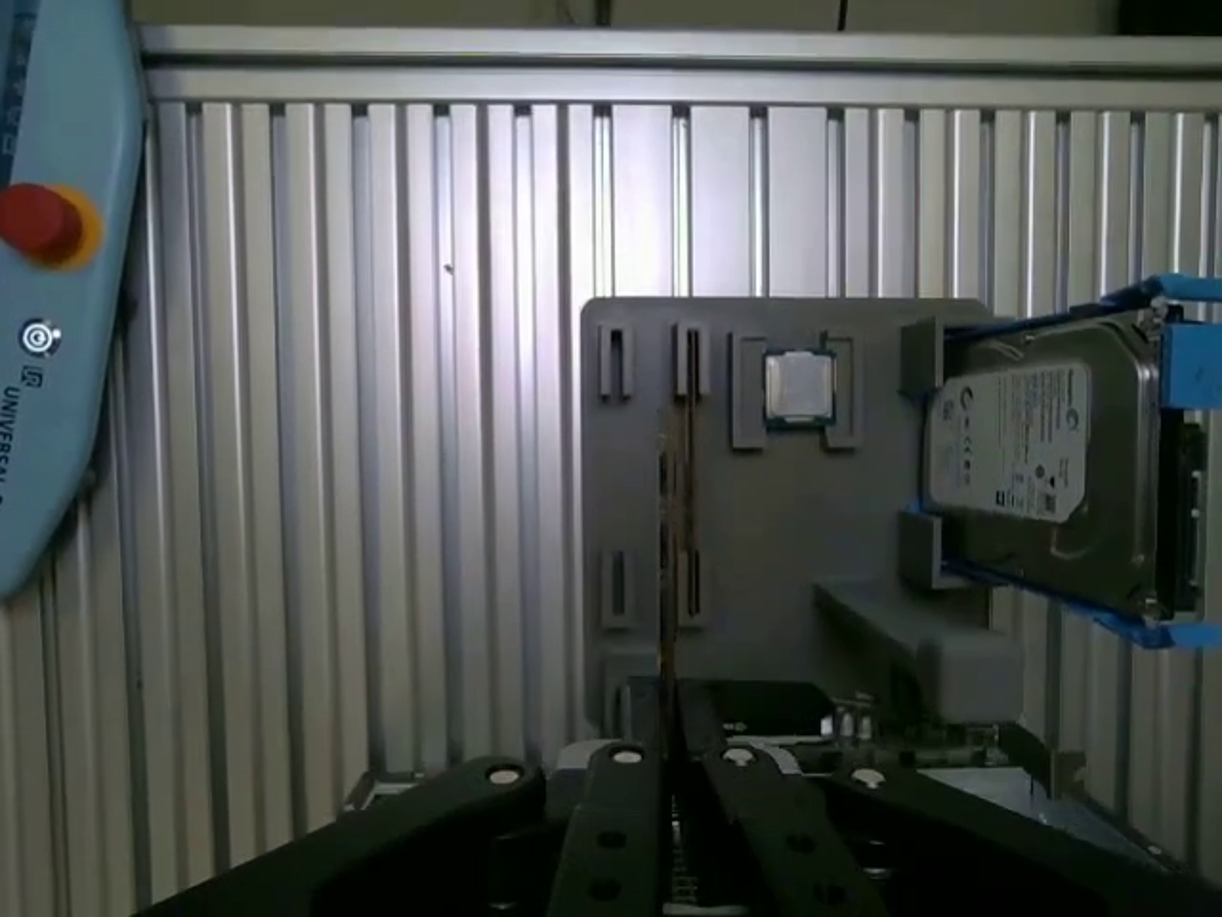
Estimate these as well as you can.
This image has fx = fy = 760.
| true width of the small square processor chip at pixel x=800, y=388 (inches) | 1.3 |
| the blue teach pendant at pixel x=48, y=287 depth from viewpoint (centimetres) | 32.7 |
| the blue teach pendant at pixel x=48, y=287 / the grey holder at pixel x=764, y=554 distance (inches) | 13.7 |
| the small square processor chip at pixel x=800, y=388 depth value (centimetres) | 36.1 |
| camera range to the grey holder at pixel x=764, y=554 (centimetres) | 37.6 |
